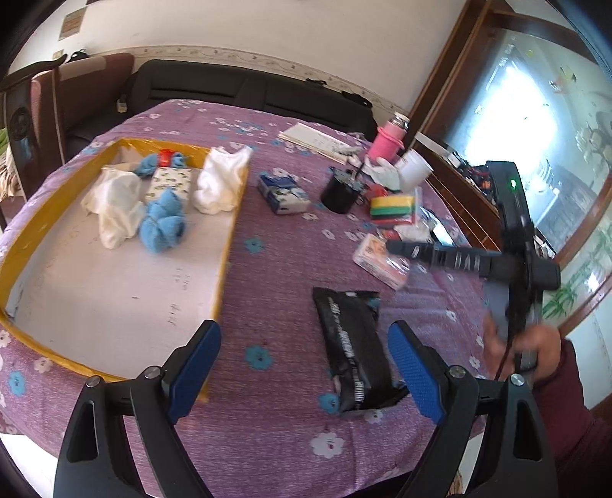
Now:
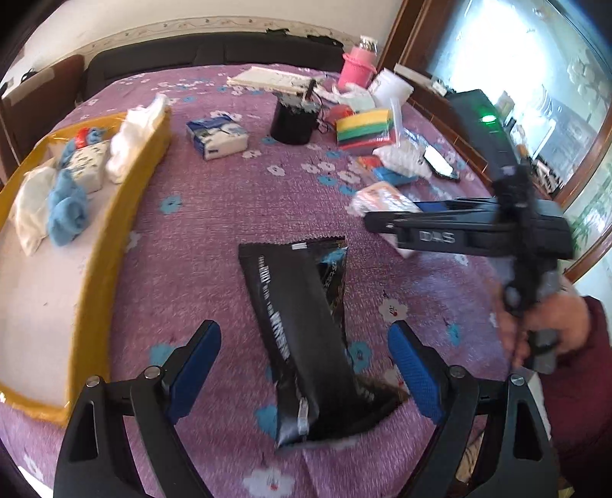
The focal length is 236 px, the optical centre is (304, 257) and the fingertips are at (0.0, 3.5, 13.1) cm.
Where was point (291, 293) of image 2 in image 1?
[353, 321]
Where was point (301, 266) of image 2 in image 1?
[357, 306]
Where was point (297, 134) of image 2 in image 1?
[342, 205]
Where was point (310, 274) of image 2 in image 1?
[364, 311]
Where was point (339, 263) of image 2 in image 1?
[377, 308]
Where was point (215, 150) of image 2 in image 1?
[285, 208]
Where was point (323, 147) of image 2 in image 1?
[359, 218]
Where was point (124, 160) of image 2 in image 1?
[216, 197]
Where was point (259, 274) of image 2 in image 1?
[330, 308]
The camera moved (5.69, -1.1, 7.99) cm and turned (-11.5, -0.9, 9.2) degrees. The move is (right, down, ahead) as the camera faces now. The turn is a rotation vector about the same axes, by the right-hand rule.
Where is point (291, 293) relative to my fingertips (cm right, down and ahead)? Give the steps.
Same point in image 1: (353, 321)
Lens distortion: small
Corrected for the turn = (353, 321) rotated by (11.5, 0.9, -9.2) degrees = (361, 264)
Disparity in x = 361 - 291 = 70 px
Pixels from centre = 361 - 304 = 57 px
Depth = (focal length * move right - pixels from centre * move ahead) / disparity = (236 * 5.69 - 57 * 7.99) / 70 = (1342.84 - 455.43) / 70 = 887.41 / 70 = 12.7 cm
Right of the camera = (x - centre x) * depth / focal length = (291 - 304) * 12.7 / 236 = -0.7 cm
Down from the camera = (y - centre y) * depth / focal length = (293 - 257) * 12.7 / 236 = 1.9 cm
Offset = (right, down, depth) - fingertips = (-0.7, 1.9, 12.7) - (0.0, 3.5, 13.1) = (-0.7, -1.6, -0.4) cm
Between the fingers? maybe
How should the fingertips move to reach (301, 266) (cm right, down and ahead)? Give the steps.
Same point in image 1: (357, 306)
Lens distortion: small
Corrected for the turn = (357, 306) rotated by (11.5, 0.9, -9.2) degrees = (363, 249)
Disparity in x = 363 - 301 = 62 px
Pixels from centre = 363 - 304 = 59 px
Depth = (focal length * move right - pixels from centre * move ahead) / disparity = (236 * 5.69 - 59 * 7.99) / 62 = (1342.84 - 471.41) / 62 = 871.43 / 62 = 14.1 cm
Right of the camera = (x - centre x) * depth / focal length = (301 - 304) * 14.1 / 236 = -0.2 cm
Down from the camera = (y - centre y) * depth / focal length = (266 - 257) * 14.1 / 236 = 0.5 cm
Offset = (right, down, depth) - fingertips = (-0.2, 0.5, 14.1) - (0.0, 3.5, 13.1) = (-0.2, -3.0, 1.0) cm
Between the fingers? no
